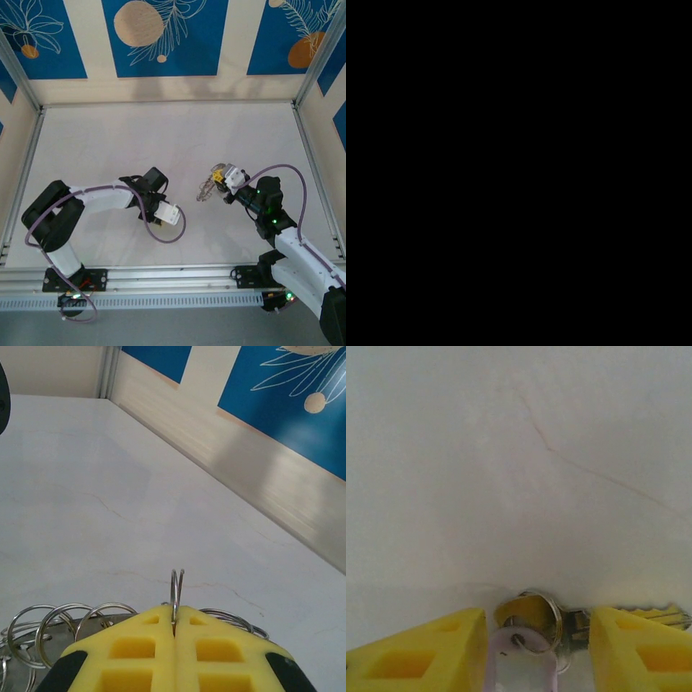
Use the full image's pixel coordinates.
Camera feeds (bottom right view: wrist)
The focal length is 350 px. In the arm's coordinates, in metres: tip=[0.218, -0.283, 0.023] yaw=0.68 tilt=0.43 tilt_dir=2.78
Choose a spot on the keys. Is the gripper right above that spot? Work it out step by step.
Keys: pixel (530, 619)
Where the gripper would land: (542, 618)
Gap right in the image ≈ -0.004 m
Gap up in the image ≈ 0.000 m
Image right, in the arm's axes = (cos(yaw), sin(yaw)) = (cos(0.68), sin(0.68)) = (0.778, 0.629)
Image up, in the arm's axes = (-sin(yaw), cos(yaw)) = (-0.629, 0.778)
Move = gap right × image right + gap up × image up = -0.004 × (0.778, 0.629) + 0.000 × (-0.629, 0.778) = (-0.003, -0.003) m
Goal = tip + move = (0.218, -0.283) + (-0.003, -0.003) = (0.215, -0.286) m
Distance to move = √((-0.003)² + (-0.003)²) = 0.004 m
Lined up (within 0.02 m)? 0.004 < 0.02, so yes
